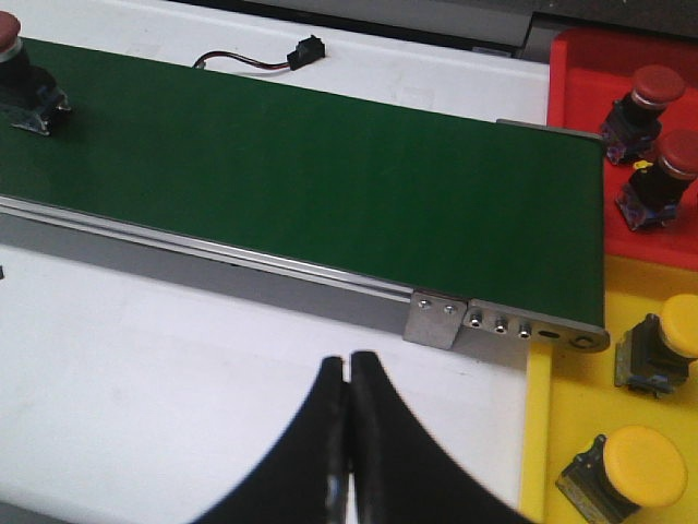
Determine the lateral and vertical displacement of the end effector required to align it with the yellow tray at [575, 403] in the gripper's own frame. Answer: right by 14.4 centimetres; down by 14.4 centimetres
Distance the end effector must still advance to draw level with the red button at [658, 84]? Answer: 32.4 centimetres
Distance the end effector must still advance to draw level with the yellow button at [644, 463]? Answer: 10.9 centimetres
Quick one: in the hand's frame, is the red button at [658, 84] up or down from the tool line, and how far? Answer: up by 4.4 centimetres
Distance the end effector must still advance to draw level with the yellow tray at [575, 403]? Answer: 19.5 centimetres
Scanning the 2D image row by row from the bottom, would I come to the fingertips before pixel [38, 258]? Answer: yes
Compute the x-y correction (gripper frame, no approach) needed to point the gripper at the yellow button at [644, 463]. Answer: right by 13.8 centimetres; down by 11.5 centimetres
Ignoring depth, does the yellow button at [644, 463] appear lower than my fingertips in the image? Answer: yes
